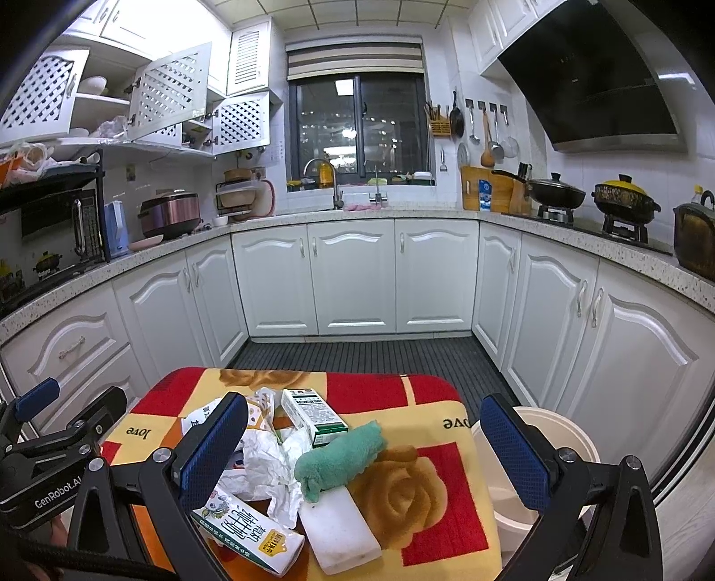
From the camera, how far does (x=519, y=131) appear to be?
1265mm

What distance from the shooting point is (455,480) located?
26.8 centimetres

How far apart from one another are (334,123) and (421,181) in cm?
81.2

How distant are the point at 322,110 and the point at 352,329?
5.523ft

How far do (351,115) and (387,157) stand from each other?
1.489 ft

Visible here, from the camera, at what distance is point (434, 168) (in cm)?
171.0

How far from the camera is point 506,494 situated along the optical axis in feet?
1.556

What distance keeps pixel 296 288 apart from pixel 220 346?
52.8cm

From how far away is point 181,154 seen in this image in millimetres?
1052

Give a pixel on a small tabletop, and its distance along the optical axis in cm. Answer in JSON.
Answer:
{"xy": [429, 429], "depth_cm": 34.8}

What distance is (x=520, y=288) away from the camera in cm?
96.7

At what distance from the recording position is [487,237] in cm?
124.5

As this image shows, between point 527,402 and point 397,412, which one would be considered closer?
point 397,412

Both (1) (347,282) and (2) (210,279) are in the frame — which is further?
(1) (347,282)

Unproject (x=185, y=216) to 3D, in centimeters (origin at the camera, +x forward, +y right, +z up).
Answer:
(105.4, -82.6, 48.1)

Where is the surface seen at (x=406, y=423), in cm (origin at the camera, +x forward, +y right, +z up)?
(36.3, 6.6, -14.8)

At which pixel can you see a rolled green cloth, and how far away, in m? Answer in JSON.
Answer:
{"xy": [344, 456], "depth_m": 0.264}

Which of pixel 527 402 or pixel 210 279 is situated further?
pixel 210 279

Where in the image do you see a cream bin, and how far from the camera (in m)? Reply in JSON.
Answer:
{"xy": [559, 438], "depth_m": 0.391}

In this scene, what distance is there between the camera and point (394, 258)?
4.695 ft

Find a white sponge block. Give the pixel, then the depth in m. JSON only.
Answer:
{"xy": [340, 532], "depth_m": 0.194}
